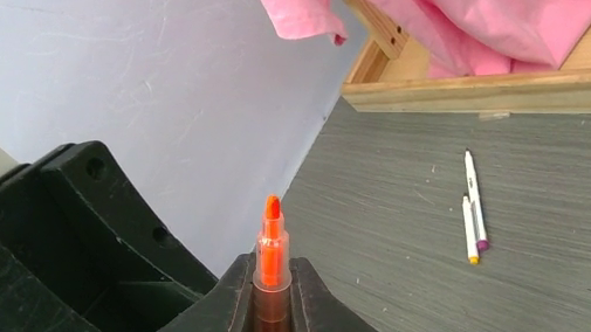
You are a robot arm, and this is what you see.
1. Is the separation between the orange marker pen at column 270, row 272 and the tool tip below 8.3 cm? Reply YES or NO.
YES
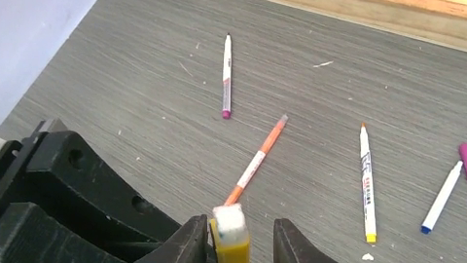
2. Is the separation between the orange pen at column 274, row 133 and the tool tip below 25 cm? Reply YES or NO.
NO
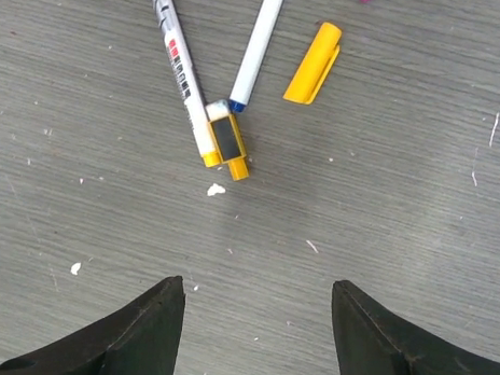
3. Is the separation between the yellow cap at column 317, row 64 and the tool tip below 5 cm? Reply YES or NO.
NO
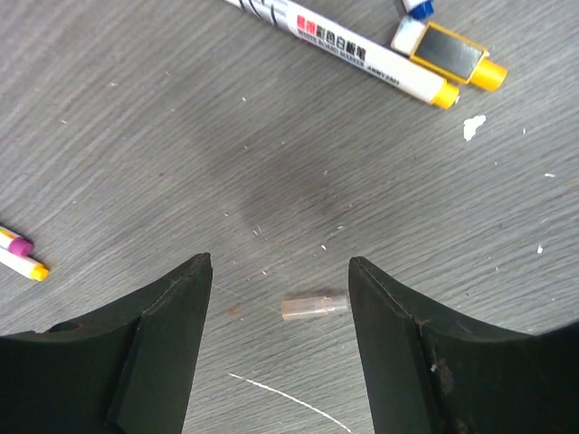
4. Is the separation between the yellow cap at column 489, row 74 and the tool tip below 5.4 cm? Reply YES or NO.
NO
